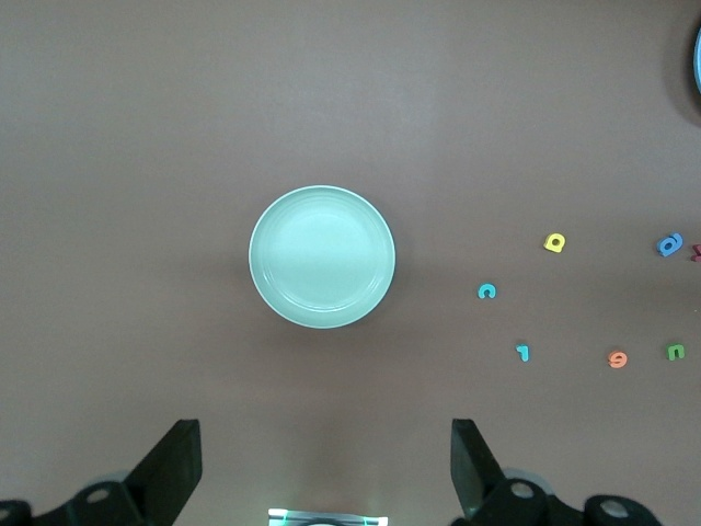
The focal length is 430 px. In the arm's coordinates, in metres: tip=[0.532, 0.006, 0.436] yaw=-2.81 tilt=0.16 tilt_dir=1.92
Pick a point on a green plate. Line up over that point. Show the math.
Green plate: pixel (322, 246)
Spot straight below the gripper: (345, 234)
Offset right in the image ≈ -0.032 m
Offset up in the image ≈ -0.015 m
Image right, in the arm's axes = (cos(yaw), sin(yaw)) = (cos(-2.81), sin(-2.81)) = (-0.946, -0.326)
Image up, in the arm's axes = (-sin(yaw), cos(yaw)) = (0.326, -0.946)
Move = offset right × image right + offset up × image up = -0.032 × (-0.946, -0.326) + (-0.015) × (0.326, -0.946) = (0.025, 0.025) m
New position = tip + move = (0.532, 0.006) + (0.025, 0.025) = (0.557, 0.031) m
Distance to move = √(0.025² + 0.025²) = 0.035 m
Lined up already (within 0.02 m)? 0.035 ≥ 0.02, so no
